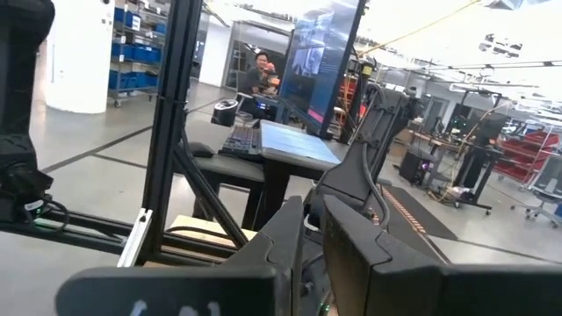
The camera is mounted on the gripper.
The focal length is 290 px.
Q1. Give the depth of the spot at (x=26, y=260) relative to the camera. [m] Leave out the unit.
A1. 1.50

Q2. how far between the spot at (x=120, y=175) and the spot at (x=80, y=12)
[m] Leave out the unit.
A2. 2.37

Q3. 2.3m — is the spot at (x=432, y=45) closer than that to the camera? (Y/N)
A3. N.

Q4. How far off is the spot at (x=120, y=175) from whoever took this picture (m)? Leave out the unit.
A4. 2.60

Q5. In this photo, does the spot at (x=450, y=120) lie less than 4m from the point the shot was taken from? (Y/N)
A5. N.

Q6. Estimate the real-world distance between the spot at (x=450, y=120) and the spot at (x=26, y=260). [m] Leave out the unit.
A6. 5.53

